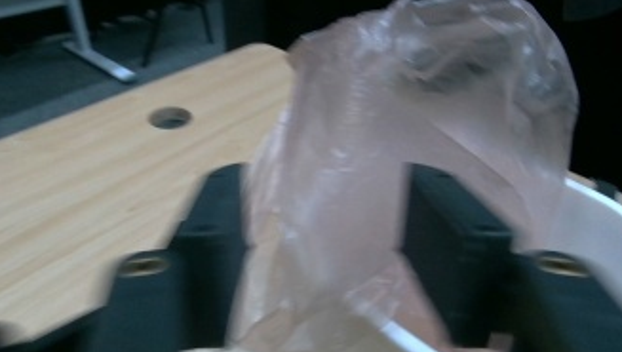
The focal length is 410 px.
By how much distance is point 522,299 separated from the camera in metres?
0.070

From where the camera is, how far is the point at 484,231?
0.251 ft

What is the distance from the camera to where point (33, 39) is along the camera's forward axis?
1.935m

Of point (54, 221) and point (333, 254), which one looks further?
point (54, 221)

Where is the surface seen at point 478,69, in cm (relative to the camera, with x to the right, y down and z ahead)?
(5.5, -3.5, 14.1)

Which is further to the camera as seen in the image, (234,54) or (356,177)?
(234,54)

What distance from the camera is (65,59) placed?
6.209 ft

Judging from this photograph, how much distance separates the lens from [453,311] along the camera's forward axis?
8.1 centimetres

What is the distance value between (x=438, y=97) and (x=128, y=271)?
0.111 metres

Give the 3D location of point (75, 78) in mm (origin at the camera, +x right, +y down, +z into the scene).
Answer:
(-1034, -425, 1774)

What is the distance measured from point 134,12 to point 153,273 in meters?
2.522

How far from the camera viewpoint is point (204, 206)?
0.286 feet

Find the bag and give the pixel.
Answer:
(423, 86)

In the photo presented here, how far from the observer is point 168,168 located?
1.342 ft

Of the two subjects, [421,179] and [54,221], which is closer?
[421,179]

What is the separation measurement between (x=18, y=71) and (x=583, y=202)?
217.0cm

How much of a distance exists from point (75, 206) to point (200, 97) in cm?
22.0

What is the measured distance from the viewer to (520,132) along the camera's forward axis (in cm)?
15.2
